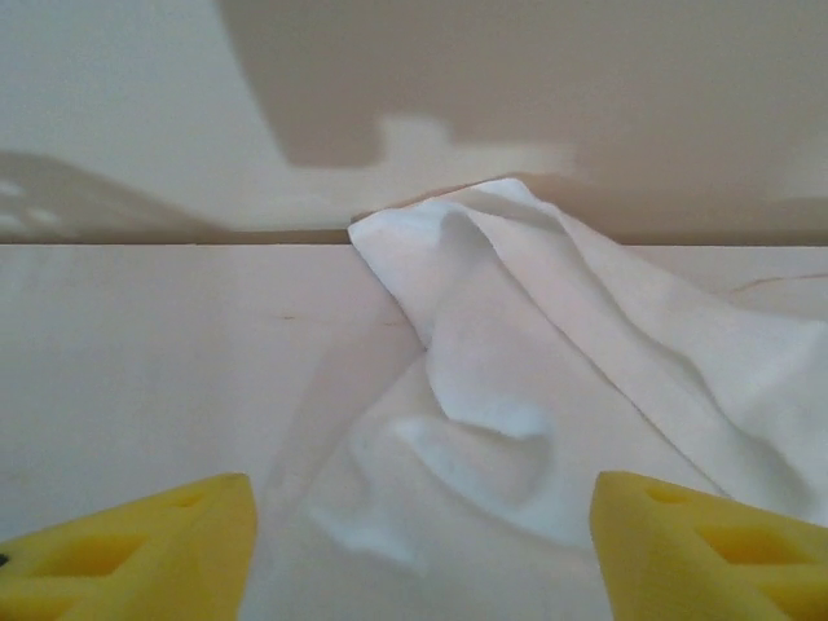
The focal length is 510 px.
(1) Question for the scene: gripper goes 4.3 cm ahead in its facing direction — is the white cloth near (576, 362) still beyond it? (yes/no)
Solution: Yes.
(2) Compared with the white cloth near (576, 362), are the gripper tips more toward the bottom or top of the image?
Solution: The gripper tips are closer to the bottom edge than the white cloth near (576, 362).
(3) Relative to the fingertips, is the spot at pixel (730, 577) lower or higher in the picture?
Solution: In the picture, the spot at pixel (730, 577) appears lower than the fingertips.
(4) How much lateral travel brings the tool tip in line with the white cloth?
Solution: Close to 5.0 cm to the right.
